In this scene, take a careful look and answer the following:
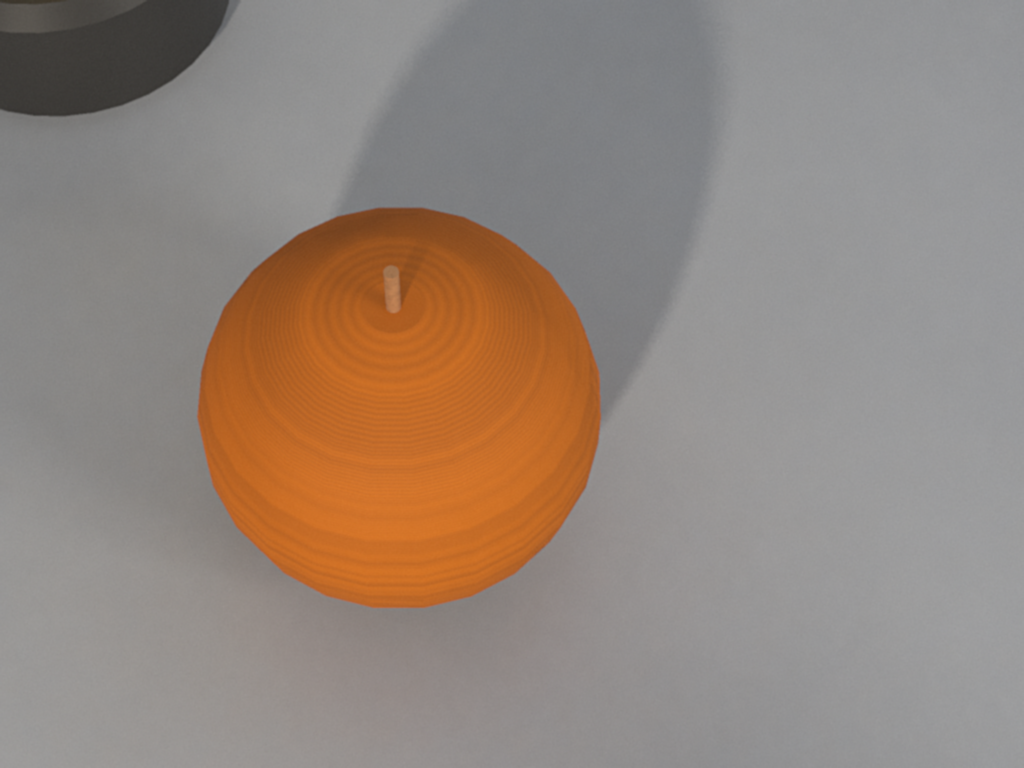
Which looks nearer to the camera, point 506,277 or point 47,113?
point 506,277

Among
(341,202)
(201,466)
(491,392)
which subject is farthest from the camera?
(341,202)

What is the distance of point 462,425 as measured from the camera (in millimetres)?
326

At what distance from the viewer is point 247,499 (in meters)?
0.34

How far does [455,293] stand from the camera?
33.3 centimetres

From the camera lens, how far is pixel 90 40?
1.347 feet

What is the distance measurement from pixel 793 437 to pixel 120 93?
0.525 ft

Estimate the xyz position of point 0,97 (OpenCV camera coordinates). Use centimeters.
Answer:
(-10.9, -6.1, 42.5)

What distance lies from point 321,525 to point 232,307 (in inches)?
1.70

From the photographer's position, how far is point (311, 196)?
0.42 m

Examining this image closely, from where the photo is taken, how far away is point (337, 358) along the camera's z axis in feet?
1.07

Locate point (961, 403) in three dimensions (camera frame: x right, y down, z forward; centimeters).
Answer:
(9.0, 0.4, 39.9)

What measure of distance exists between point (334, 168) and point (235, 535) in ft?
0.29

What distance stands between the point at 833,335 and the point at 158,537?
141 millimetres

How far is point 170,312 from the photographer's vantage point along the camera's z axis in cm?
40.8

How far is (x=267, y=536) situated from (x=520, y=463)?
0.04m

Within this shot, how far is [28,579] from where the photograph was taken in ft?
1.24

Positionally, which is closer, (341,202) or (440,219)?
(440,219)

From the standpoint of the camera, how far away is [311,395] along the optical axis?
1.072 feet

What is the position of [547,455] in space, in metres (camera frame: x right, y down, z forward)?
(0.006, 0.012, 0.336)

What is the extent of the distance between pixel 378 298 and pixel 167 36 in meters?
0.12

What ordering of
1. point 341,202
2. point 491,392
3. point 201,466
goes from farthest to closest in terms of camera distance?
point 341,202
point 201,466
point 491,392
